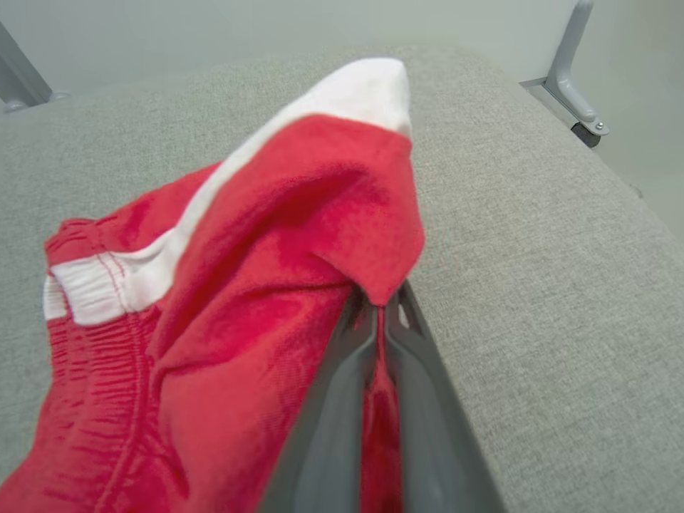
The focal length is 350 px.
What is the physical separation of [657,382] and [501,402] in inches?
2.87

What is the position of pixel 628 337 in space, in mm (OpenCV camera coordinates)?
(136, 39, 155)

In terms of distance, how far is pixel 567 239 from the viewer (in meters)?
0.19

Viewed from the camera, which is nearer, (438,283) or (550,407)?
(550,407)

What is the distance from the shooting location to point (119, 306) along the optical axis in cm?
16.2

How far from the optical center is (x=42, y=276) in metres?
0.18

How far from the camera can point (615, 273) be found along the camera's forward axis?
174mm

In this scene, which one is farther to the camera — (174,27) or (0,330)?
(174,27)

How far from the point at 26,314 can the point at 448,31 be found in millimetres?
735

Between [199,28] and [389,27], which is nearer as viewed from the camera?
[199,28]

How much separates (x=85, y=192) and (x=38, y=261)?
49 millimetres

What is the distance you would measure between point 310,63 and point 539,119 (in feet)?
0.63

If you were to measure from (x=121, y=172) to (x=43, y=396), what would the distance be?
13.4 centimetres

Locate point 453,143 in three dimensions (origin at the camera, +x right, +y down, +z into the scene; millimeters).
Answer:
(77, -77, 235)

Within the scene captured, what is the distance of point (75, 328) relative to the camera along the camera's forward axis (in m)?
0.16

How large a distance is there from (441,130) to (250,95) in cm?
14.6

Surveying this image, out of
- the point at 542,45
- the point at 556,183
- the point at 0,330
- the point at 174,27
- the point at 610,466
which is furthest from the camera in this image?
the point at 542,45

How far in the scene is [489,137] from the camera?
240 millimetres

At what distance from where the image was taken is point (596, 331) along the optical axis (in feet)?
0.52

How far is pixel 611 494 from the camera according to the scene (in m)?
0.12

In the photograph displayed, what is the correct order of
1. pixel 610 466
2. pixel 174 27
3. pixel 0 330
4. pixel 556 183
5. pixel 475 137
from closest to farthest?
pixel 610 466
pixel 0 330
pixel 556 183
pixel 475 137
pixel 174 27

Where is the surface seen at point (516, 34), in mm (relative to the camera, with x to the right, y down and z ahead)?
(363, -462, 692)

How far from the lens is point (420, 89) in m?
0.27
